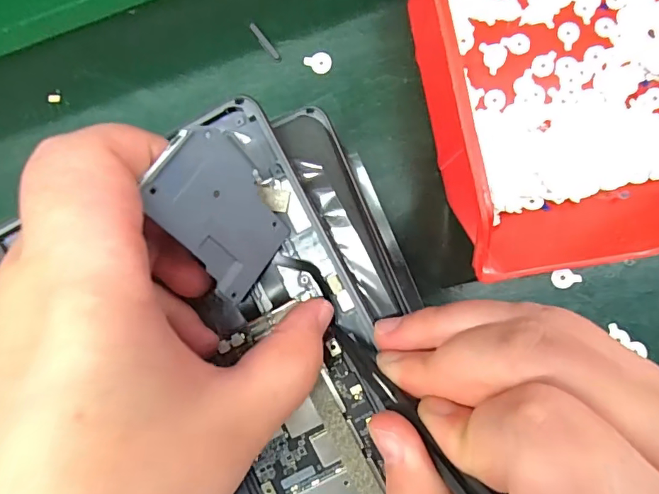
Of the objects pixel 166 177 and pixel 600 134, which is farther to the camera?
pixel 600 134

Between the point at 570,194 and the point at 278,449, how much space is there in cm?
15.2

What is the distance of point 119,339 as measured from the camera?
98 mm

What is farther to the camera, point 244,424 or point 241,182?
point 241,182

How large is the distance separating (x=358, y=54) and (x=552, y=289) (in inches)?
5.36

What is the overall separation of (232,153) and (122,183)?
3.7cm

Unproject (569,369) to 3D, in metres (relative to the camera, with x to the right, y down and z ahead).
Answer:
(0.053, 0.027, 0.104)

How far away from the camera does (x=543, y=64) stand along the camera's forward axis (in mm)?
202

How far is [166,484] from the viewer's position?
99mm

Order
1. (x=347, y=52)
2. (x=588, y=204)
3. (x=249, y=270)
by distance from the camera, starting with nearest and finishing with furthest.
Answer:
1. (x=249, y=270)
2. (x=588, y=204)
3. (x=347, y=52)

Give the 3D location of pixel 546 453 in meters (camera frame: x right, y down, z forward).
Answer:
(0.042, 0.040, 0.091)

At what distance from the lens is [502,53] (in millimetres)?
204

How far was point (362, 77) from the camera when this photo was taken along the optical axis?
8.49 inches

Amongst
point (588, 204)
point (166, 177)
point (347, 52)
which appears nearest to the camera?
point (166, 177)

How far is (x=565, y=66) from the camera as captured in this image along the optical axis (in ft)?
0.66

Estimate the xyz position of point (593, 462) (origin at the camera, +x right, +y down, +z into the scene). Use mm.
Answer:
(50, 41, 88)

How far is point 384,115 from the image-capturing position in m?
0.22

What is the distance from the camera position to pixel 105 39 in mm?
216

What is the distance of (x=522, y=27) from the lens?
205 millimetres

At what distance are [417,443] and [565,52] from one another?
17.6cm

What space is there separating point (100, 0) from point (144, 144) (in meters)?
0.16

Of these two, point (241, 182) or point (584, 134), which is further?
point (584, 134)

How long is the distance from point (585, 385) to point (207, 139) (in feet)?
0.37
